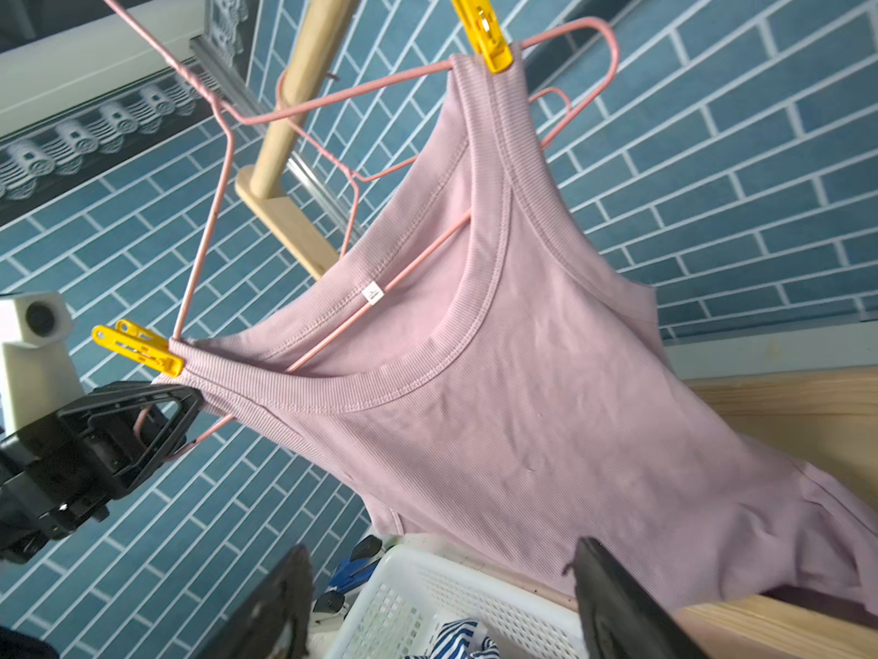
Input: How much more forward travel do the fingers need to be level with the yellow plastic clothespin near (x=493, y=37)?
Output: around 174mm
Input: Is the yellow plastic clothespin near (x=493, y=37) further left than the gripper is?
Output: no
